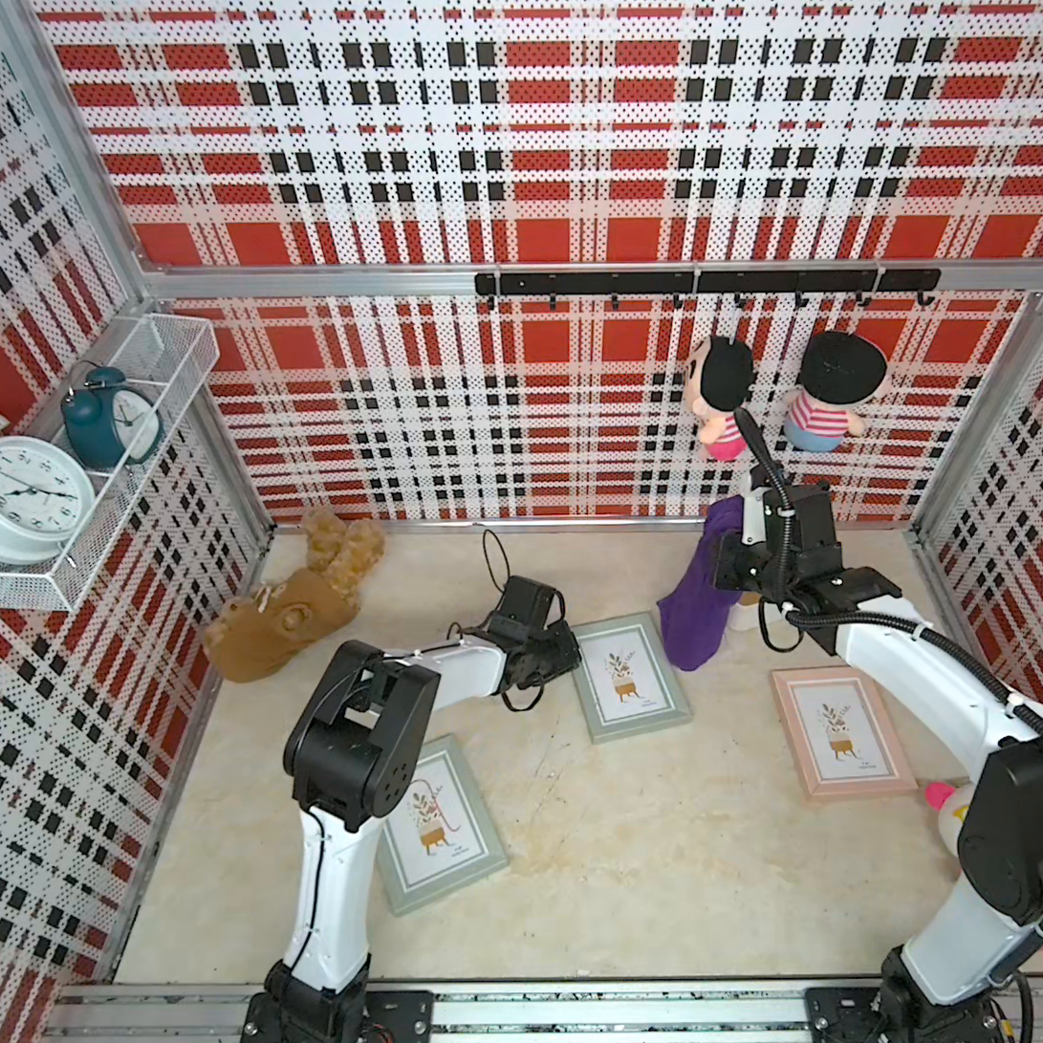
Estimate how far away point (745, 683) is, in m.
1.022
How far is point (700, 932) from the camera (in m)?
0.823
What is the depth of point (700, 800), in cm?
92.2
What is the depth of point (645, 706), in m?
0.996
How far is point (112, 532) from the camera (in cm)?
71.8
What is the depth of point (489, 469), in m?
1.213
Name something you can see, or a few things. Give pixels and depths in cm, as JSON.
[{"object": "doll with blue clothes", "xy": [837, 370], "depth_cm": 93.9}, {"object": "black hook rail", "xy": [859, 282], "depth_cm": 90.1}, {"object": "teal alarm clock", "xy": [110, 423], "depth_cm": 72.1}, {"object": "white wire shelf basket", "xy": [169, 358], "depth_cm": 92.1}, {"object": "brown plush toy", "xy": [252, 633], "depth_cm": 98.8}]
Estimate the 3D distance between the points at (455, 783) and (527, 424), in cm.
57.2
